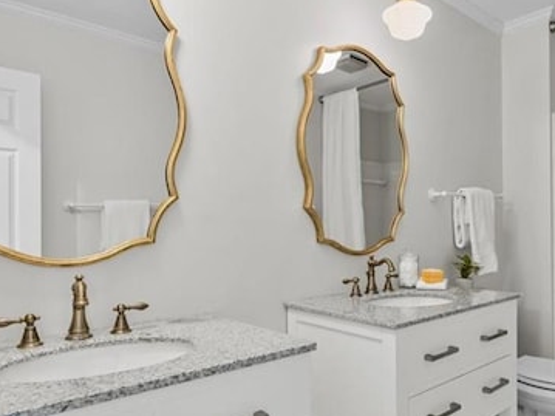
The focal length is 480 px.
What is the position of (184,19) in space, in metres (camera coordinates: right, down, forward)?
(-0.28, -0.60, 1.61)

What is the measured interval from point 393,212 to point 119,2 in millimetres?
1332

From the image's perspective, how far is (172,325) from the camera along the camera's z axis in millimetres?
1463

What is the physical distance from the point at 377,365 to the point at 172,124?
98cm

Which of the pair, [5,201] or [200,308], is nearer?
[5,201]

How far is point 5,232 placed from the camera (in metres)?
1.31

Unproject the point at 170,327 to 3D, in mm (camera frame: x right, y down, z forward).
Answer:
(-297, 345, 1440)

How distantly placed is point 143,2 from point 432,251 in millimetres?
1646

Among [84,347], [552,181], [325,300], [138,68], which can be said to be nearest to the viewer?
[84,347]

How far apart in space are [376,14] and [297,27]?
0.49 meters

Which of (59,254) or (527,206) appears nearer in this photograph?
(59,254)

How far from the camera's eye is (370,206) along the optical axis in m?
2.08

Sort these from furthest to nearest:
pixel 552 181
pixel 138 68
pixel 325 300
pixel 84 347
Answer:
1. pixel 552 181
2. pixel 325 300
3. pixel 138 68
4. pixel 84 347

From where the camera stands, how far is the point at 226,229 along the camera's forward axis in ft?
5.46

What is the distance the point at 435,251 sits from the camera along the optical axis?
92.7 inches

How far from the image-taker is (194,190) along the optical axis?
5.25 feet

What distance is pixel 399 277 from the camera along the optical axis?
2.11 metres

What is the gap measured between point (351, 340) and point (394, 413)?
0.88ft

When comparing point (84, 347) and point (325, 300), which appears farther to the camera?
point (325, 300)

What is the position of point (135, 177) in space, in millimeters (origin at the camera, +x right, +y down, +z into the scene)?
(-403, -88, 1493)

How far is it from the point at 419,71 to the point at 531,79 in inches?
34.6

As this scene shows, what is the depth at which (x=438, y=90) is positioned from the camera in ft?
7.94

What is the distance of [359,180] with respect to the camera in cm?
206
